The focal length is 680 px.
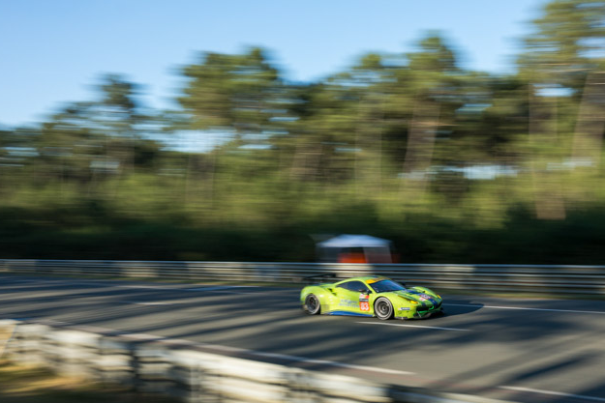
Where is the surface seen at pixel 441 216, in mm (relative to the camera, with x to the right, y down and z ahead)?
(6071, 672, 29117)

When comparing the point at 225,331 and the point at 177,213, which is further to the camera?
the point at 177,213

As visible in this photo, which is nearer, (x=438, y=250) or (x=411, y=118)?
(x=438, y=250)

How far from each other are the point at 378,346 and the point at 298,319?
4.12 meters

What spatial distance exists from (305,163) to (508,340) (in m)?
40.6

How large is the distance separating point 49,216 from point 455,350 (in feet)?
175

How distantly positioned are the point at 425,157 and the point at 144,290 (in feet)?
81.7

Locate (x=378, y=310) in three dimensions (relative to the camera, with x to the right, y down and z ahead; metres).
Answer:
(1.70, 2.46, 15.07)

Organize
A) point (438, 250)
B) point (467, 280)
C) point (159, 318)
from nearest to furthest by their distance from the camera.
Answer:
point (159, 318)
point (467, 280)
point (438, 250)

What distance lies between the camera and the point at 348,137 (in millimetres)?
49617

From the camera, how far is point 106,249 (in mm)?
46958

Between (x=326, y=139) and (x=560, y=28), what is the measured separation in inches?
849

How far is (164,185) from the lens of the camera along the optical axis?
53827 mm

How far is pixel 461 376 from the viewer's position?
9.45 meters

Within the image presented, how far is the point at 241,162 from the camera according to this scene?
51.6 m

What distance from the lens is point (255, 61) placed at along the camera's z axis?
5237cm

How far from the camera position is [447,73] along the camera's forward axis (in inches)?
1636

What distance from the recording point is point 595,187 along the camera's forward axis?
3017 cm

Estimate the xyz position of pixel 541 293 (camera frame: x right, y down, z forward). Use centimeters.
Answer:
(708, 272, 1960)

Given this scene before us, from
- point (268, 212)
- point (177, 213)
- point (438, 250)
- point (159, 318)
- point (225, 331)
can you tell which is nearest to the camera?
point (225, 331)

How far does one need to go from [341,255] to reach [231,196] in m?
20.5

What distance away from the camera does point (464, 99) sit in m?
43.1

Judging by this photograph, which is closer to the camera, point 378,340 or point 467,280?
point 378,340
